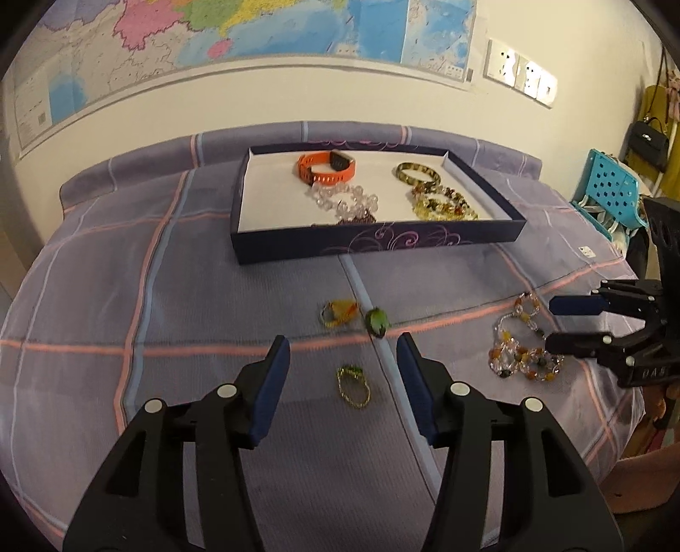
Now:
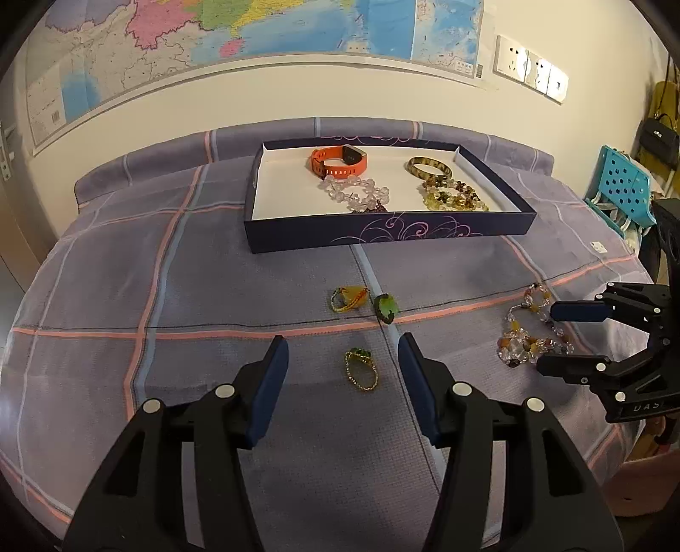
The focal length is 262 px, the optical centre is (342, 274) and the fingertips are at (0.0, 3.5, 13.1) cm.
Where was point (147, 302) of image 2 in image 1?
[133, 316]
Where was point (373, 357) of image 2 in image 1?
[365, 373]
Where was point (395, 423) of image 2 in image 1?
[389, 438]
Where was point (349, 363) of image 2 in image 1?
[341, 379]
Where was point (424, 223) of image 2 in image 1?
[414, 233]
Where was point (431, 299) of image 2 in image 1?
[421, 311]
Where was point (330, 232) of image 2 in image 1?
[319, 243]
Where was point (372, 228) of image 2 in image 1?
[362, 238]
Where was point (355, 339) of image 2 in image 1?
[347, 354]
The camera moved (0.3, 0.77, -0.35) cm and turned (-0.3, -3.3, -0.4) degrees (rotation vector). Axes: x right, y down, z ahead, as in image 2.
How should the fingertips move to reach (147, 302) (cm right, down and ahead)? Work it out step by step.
Match in image 1: (133, 316)
Lens distortion: too large to triangulate
Depth by eye ~ 15.8 cm
Right of the camera ~ -14.9 cm
Down from the camera ~ 2.2 cm
From the fingertips = (right, down, depth) - fingertips = (-14.9, 2.2, 15.8) - (0.0, 3.5, 13.1) = (-14.9, -1.3, 2.7) cm
Between the fingers? no
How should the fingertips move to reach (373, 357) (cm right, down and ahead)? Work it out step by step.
Match in image 1: (365, 373)
Lens distortion: too large to triangulate
Depth by eye ~ 14.7 cm
Right of the camera ~ 1.8 cm
Down from the camera ~ 4.9 cm
From the fingertips = (right, down, depth) - fingertips = (1.8, 4.9, 14.7) - (0.0, 3.5, 13.1) = (1.8, 1.4, 1.6) cm
Between the fingers? maybe
